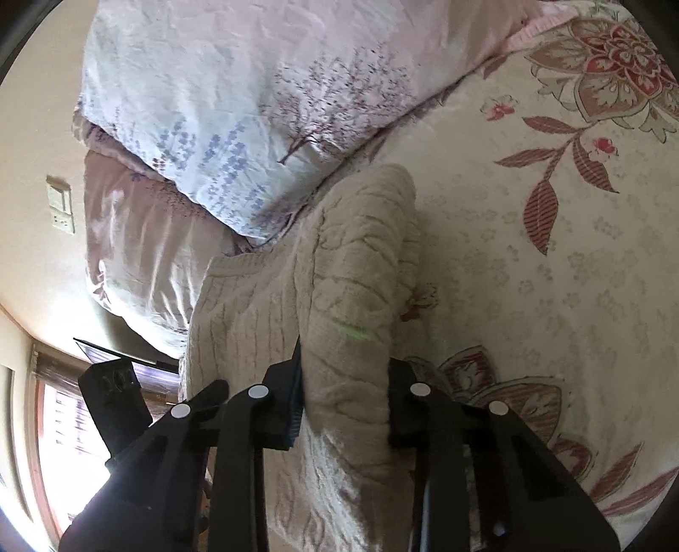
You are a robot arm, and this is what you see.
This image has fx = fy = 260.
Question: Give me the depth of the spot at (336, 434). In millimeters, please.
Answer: 74

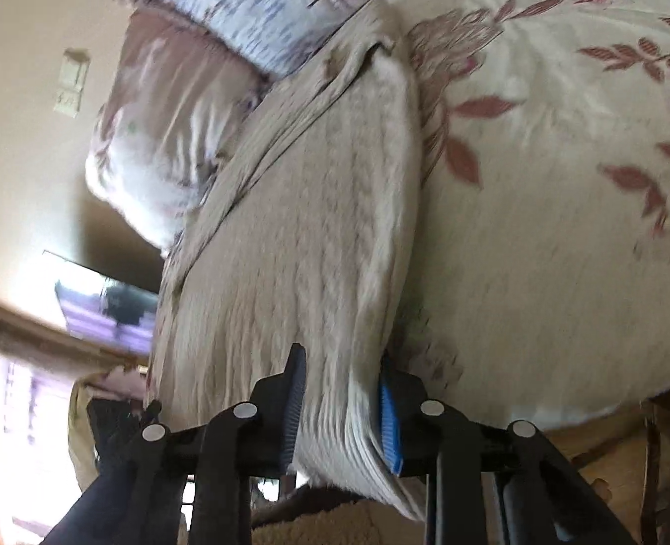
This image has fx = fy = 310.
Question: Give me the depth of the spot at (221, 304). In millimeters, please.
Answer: 262

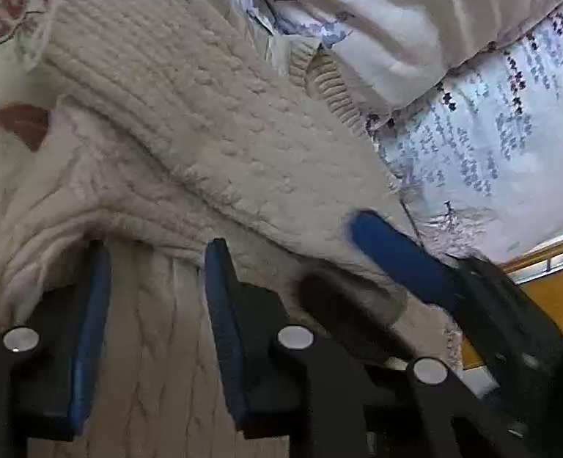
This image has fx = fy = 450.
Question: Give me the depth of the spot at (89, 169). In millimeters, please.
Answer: 115

